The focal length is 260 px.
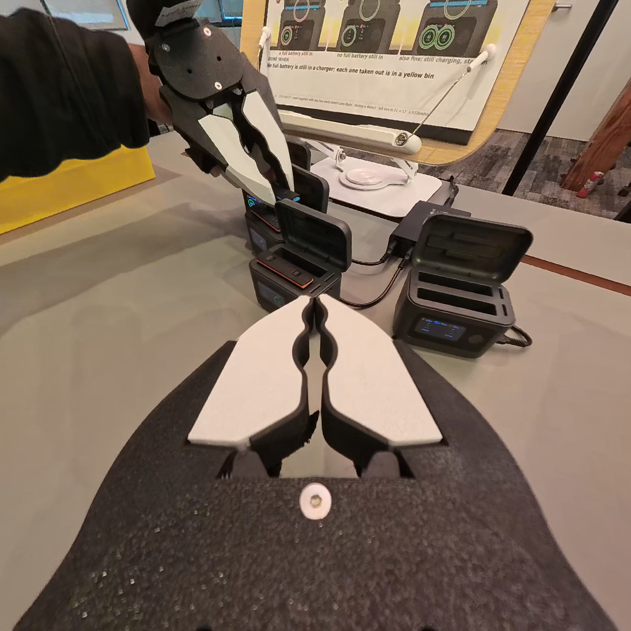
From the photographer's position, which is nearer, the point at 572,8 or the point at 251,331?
the point at 251,331

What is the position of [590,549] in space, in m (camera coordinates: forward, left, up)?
(0.142, -0.148, -0.126)

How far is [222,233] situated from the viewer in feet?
1.161

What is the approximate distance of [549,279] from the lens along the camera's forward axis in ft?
0.943

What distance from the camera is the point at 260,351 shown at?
91 mm

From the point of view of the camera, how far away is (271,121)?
25.2cm

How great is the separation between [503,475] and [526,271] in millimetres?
319

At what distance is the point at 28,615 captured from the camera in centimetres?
4.0

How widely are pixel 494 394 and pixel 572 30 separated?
3.912 metres

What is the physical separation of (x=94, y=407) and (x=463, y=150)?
396 millimetres

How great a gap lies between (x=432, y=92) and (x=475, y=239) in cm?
16.8

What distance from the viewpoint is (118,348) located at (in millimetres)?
233

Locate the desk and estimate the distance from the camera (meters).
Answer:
(119,307), 0.266 meters

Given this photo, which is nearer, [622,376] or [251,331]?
[251,331]

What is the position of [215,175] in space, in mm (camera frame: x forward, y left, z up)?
(275, 104, 146)

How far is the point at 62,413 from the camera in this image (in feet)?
0.637

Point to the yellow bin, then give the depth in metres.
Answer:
[68, 191], 0.389 metres

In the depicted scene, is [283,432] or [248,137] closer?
[283,432]

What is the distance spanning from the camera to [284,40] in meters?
0.321
